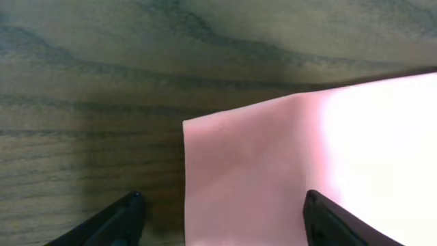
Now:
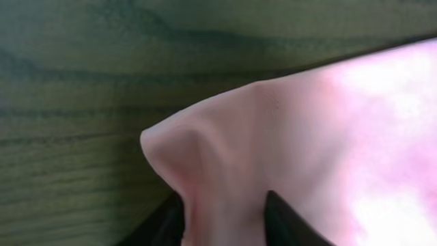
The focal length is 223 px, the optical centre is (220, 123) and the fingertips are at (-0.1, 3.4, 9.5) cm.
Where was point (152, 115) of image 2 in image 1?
[189, 116]
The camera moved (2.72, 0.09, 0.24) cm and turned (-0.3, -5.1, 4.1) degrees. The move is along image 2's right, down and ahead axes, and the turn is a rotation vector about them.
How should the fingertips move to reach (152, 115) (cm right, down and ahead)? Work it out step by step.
In image 1: (189, 116)
Lens distortion: small
Corrected for the turn = (189, 116) rotated by (0.3, 5.1, -4.1) degrees = (209, 116)
Shift in x = 209 − 152 = 57 px
Pixels from centre = 209 − 220 = -11 px
Depth = (focal length × move right − pixels from centre × move ahead) ÷ shift = (223 × 2.72 − (-11) × 0.24) ÷ 57 = (606.56 − (-2.64)) ÷ 57 = 609.2 ÷ 57 = 10.7 cm
Right of the camera = (x − centre x) × depth ÷ focal length = (152 − 220) × 10.7 ÷ 223 = -3.3 cm
Down from the camera = (y − centre y) × depth ÷ focal length = (115 − 123) × 10.7 ÷ 223 = -0.4 cm
From the fingertips = (right, down, depth) − fingertips = (-3.3, -0.4, 10.7) − (-0.1, 3.4, 9.5) = (-3.2, -3.8, 1.2) cm
Is that point where the fingertips would close? no
